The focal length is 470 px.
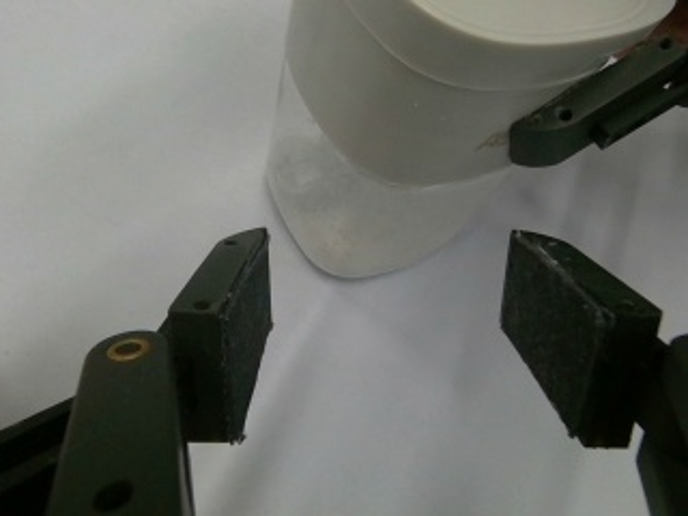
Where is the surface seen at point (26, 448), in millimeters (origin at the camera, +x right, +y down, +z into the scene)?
(-44, 26, 64)

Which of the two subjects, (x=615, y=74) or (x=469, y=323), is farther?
(x=469, y=323)

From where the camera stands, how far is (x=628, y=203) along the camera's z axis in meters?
0.241

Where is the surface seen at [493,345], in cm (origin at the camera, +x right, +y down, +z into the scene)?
(5.9, 3.5, 18.5)

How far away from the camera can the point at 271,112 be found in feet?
0.697

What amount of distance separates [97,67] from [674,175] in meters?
0.301

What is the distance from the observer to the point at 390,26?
0.115 m

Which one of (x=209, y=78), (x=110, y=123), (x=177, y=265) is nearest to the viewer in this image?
(x=177, y=265)

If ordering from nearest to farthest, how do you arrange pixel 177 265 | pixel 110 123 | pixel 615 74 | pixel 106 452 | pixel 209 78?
pixel 106 452
pixel 615 74
pixel 177 265
pixel 110 123
pixel 209 78

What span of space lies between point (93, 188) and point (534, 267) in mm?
160

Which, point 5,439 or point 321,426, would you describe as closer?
point 5,439

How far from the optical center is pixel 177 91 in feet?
0.676

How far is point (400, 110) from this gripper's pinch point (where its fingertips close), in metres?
0.055

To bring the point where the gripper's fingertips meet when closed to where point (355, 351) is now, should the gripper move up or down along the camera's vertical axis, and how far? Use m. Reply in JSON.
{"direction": "down", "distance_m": 0.028}

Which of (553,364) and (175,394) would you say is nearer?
(175,394)

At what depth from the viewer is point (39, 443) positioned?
65 millimetres

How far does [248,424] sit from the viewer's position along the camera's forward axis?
0.497 feet

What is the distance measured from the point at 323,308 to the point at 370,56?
0.296 feet

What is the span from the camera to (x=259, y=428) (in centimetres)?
15.2

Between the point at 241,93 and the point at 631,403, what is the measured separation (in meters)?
0.194

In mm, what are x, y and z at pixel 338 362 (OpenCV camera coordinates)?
(-2, 37, 168)

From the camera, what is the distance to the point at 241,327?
0.274 feet

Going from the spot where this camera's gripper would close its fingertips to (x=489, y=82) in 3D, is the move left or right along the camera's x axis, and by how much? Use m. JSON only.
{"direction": "right", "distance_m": 0.029}

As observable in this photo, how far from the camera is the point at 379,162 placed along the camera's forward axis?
0.523 ft

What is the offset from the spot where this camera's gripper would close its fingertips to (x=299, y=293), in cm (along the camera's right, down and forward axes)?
(-2.6, 0.7, 6.3)

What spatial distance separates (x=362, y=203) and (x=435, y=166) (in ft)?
0.113

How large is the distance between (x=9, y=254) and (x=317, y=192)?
11.1 centimetres
